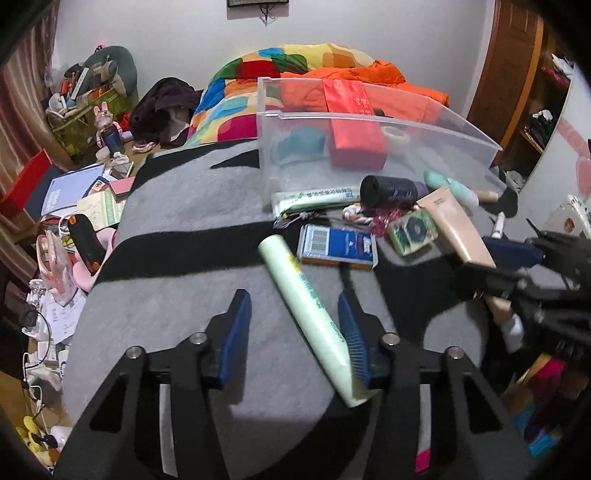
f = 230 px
How much jaw opening does the pale green tube seen at 325,339 require? Report lengths in m. Digits only.
0.015
Guess how far the pale green tube seen at 325,339 is from the lens. Report lengths in m. Digits only.
0.101
What is the true 3D distance from the pale green tube seen at 325,339 to the beige tube seen at 444,209? Report lengths in m. Digits only.
0.131
what is distance of the beige tube seen at 444,209 to the camera
Report lengths in m. Digits only.
0.147
